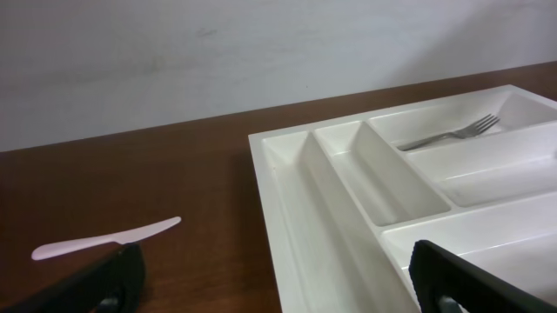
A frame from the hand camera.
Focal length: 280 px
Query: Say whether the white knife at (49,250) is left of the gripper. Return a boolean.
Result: true
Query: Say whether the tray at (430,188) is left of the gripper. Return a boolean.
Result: false
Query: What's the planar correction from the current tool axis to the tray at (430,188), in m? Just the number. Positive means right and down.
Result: [0.153, 0.082]
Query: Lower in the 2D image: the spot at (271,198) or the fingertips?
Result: the fingertips
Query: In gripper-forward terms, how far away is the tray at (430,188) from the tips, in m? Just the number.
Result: 0.172
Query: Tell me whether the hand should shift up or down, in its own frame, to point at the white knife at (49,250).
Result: down
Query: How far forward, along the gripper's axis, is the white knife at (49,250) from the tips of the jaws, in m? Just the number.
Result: 0.181
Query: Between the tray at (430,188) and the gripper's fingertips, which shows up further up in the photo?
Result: the tray at (430,188)
